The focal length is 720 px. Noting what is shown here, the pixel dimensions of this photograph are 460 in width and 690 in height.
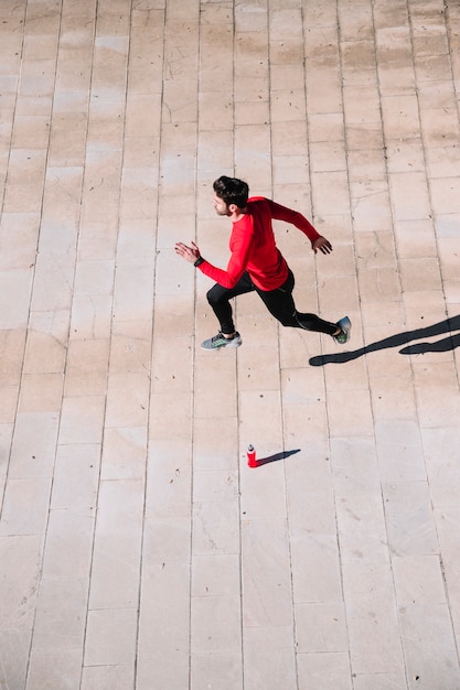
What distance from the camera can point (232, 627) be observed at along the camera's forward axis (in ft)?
21.6

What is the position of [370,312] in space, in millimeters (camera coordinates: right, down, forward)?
(1580, -367, 8125)

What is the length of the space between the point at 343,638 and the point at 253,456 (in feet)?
6.05

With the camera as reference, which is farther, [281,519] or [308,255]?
[308,255]

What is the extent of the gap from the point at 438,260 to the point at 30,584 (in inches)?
221

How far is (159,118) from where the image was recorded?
9.60 m

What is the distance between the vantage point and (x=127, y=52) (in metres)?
10.1

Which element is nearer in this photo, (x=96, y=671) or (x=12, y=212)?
(x=96, y=671)

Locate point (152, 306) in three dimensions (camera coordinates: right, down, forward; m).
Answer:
(-0.89, -0.44, 8.30)

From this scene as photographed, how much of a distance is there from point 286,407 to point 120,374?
185 cm

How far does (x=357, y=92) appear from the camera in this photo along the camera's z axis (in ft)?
31.5

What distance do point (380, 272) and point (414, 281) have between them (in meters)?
0.40

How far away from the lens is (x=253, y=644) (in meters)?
6.51

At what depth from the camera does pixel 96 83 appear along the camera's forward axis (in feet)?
32.6

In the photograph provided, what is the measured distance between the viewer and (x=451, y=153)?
908cm

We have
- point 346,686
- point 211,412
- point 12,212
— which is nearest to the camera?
point 346,686

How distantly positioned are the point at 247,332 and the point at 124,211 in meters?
2.32

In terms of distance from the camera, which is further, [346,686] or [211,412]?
[211,412]

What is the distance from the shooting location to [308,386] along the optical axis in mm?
7738

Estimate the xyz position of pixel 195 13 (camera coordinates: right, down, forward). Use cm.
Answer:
(-49, -477, 1038)

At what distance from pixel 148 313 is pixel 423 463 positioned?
3425 mm

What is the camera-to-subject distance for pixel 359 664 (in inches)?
252

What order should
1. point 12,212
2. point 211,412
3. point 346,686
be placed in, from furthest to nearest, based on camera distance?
point 12,212
point 211,412
point 346,686
